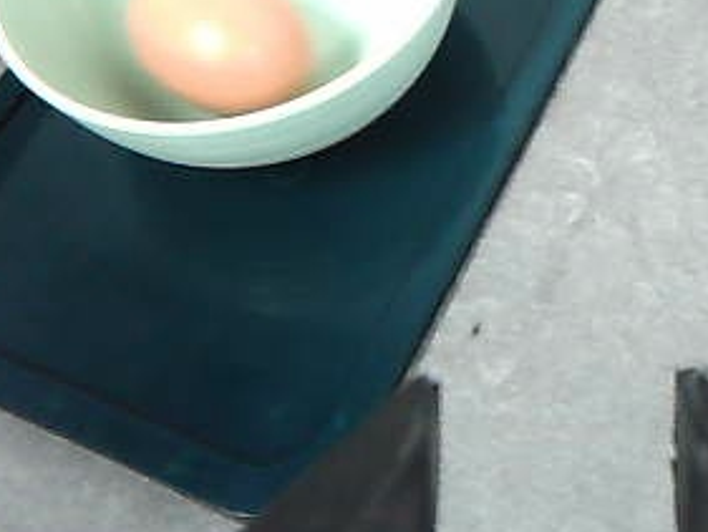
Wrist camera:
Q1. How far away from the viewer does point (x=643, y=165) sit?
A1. about 330 millimeters

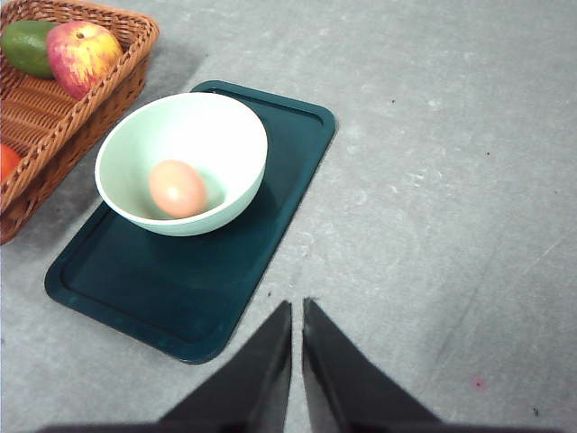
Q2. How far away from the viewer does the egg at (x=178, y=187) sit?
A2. about 321 millimeters

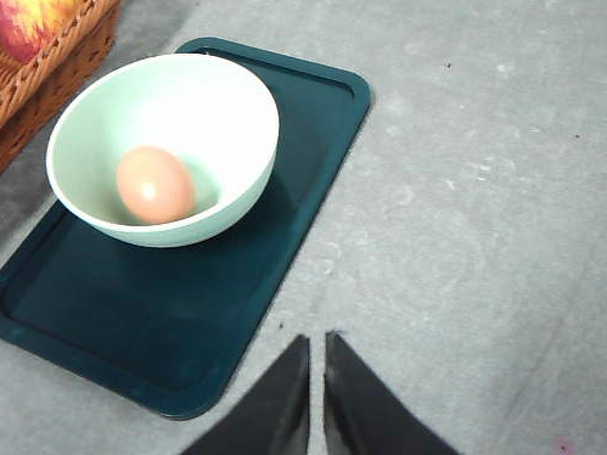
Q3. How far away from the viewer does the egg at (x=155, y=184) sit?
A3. about 321 millimeters

